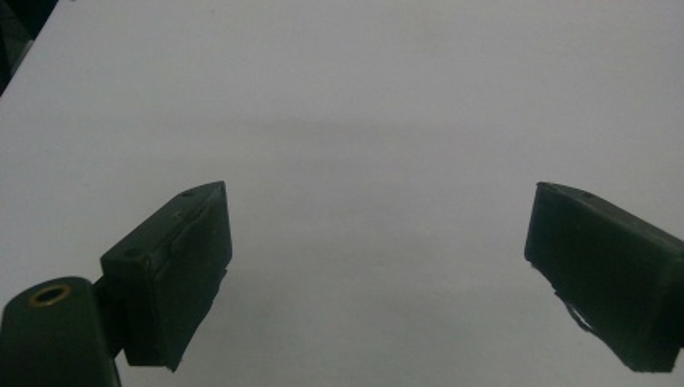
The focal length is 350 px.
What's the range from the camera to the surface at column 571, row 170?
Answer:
16.3 centimetres.
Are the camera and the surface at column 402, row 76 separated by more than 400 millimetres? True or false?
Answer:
False.
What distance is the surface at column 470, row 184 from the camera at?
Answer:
15.3 centimetres.
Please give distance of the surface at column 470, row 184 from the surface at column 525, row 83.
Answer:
8.3 centimetres.
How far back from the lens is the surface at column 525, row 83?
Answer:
19.3 centimetres.
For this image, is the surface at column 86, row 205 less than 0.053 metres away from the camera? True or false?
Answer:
False.
